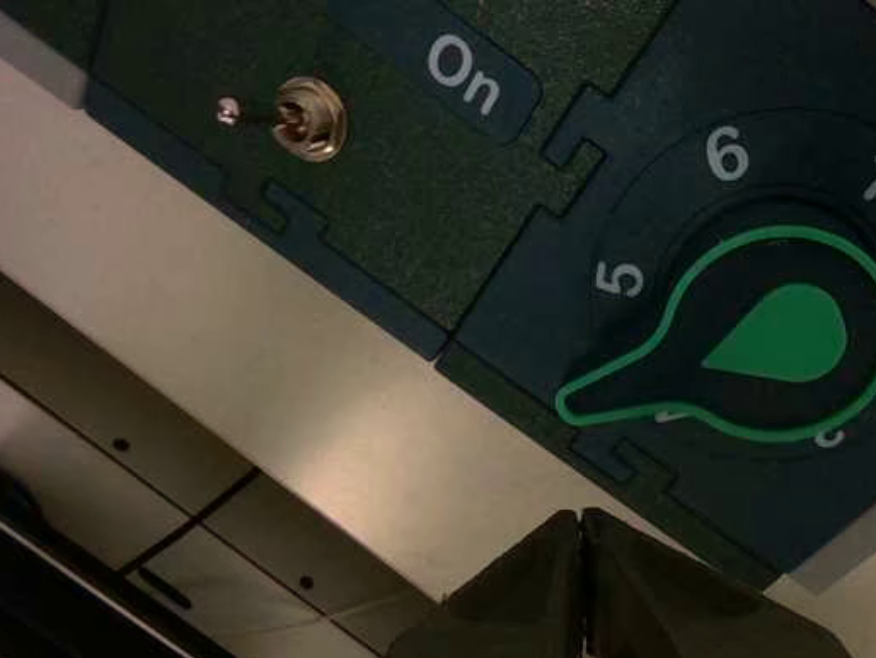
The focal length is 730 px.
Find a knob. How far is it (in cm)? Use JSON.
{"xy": [774, 338], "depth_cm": 13.0}
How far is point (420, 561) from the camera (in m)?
0.320
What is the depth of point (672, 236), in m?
0.147
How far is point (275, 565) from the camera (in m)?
0.464
